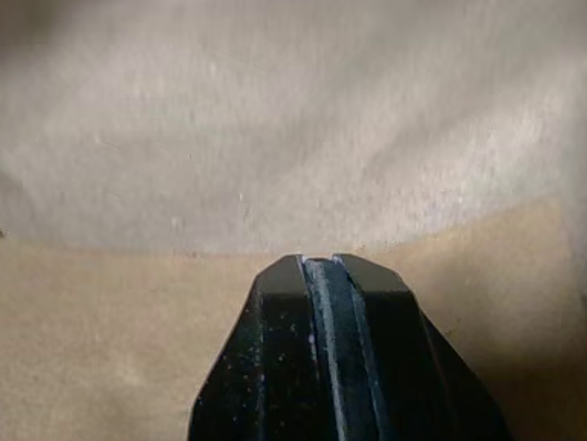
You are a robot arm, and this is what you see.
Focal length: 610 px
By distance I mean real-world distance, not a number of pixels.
Going straight from pixel (399, 427) to pixel (343, 279) covers 2.3 centimeters.
In camera coordinates, pixel (399, 427) has a depth of 6.1 centimeters.
Comparing pixel (343, 279) and pixel (178, 221), the more distant object is pixel (178, 221).
The distance between the camera and pixel (311, 189) comes out to 12.6 centimeters.
In the real scene, pixel (178, 221) and pixel (385, 129) are separated by 4.8 centimeters, point to point.
Between pixel (311, 189) and pixel (116, 193), the distance is 4.5 centimeters.
From the lens, pixel (116, 193) is about 13.6 centimeters away.
